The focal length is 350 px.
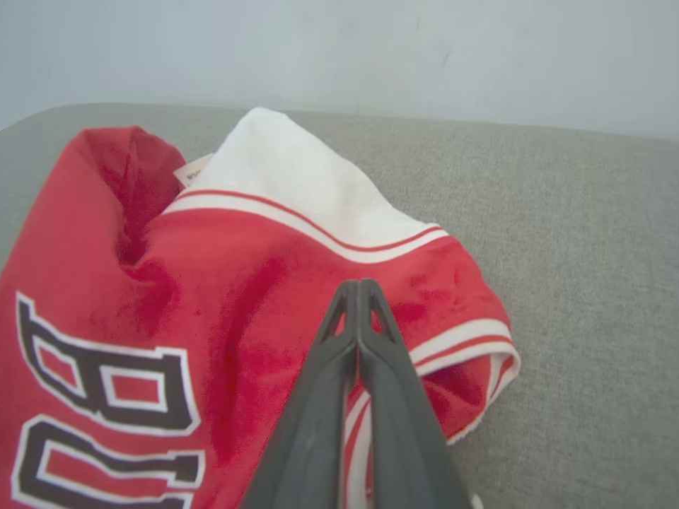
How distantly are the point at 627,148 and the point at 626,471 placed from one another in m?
0.237

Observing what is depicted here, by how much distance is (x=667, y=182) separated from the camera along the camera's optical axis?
8.14 inches

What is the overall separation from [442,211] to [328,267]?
0.319 feet

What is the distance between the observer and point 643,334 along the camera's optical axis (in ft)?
0.457

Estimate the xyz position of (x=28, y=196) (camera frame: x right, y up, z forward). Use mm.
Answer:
(-290, 54, 341)

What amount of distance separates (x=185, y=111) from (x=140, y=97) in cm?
26.6

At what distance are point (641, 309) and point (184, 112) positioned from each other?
19.01 inches

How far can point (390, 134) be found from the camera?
0.307 m

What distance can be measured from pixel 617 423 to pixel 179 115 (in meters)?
0.492

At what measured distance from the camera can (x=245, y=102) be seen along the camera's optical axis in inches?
21.89

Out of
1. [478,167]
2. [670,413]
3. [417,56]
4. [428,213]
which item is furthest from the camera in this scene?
[417,56]

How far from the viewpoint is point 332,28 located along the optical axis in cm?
43.2

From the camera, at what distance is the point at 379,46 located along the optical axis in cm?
42.3

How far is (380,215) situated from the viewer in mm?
204

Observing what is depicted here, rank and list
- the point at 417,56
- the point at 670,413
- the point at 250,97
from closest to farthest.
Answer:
the point at 670,413
the point at 417,56
the point at 250,97

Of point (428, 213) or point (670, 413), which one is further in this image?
point (428, 213)

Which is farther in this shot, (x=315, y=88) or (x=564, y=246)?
(x=315, y=88)

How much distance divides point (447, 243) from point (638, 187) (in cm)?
14.7

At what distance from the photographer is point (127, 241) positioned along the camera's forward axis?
14.8cm

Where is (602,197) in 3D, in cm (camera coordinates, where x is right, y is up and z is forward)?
(16.7, 3.7, 20.4)

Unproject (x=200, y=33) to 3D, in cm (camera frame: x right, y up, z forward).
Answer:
(-19.1, 30.6, 51.0)

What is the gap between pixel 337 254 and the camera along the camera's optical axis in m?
0.174
